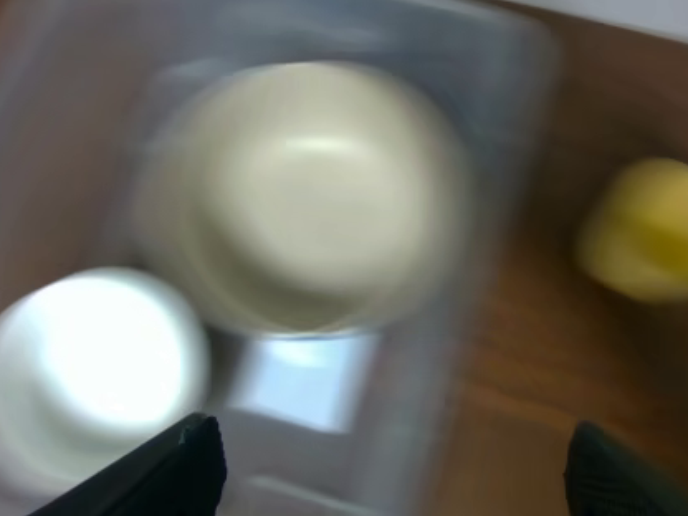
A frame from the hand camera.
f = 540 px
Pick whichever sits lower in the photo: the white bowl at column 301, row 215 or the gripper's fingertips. the gripper's fingertips
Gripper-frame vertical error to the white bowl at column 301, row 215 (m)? down: 0.056
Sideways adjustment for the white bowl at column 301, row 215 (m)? left: 0.063
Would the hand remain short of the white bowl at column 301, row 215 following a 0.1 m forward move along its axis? yes
